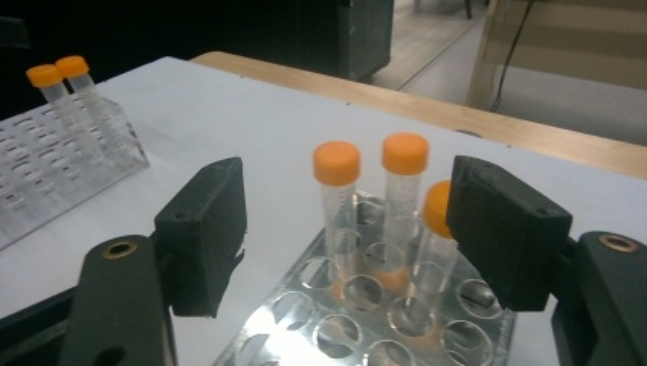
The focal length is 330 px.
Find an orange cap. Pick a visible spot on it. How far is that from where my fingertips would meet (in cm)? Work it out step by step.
Where the fingertips would meet: pixel (349, 202), depth ≈ 11.2 cm
Orange cap: pixel (336, 156), depth ≈ 14.3 cm
Forward = object depth - fingertip depth = 14.3 - 11.2 = 3.1 cm
Right of the fingertips ≈ -0.3 cm
Down from the fingertips ≈ -1.8 cm
Total distance = √(forward² + right² + down²) = √(3.1² + (-0.3)² + (-1.8)²) = 3.6 cm
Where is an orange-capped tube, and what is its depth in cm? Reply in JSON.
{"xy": [405, 145], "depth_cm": 14.9}
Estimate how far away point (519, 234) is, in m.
0.074
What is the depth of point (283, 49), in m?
1.482
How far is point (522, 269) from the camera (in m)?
0.075
